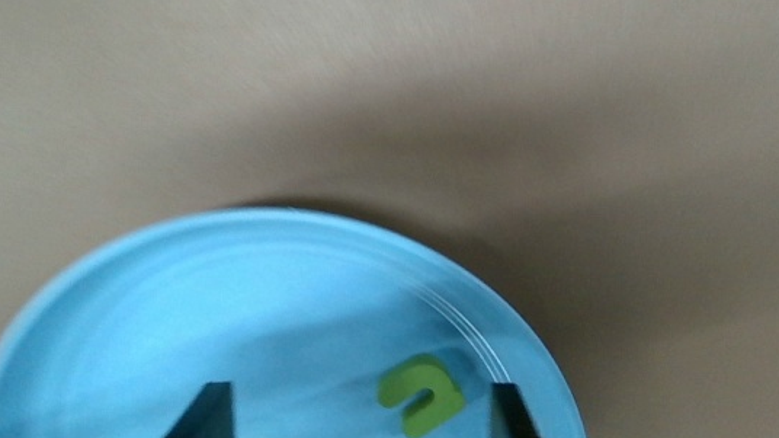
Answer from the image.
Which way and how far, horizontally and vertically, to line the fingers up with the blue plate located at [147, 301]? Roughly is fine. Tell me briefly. Just 7 cm to the left and 3 cm up.
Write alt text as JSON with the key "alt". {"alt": "A small green curved piece on a round blue plate, seen between two dark gripper fingers, on a plain brownish surface."}
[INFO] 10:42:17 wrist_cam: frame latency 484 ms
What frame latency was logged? 484 ms
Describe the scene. A round blue plate sits on a plain brownish surface, with soft shadows beyond its rim. A small green piece shaped like a curved numeral or letter lies on the plate. The dark tips of a gripper show at the bottom edge of the photo.
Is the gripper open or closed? It's open.
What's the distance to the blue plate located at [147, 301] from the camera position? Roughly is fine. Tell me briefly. Around 18 cm.
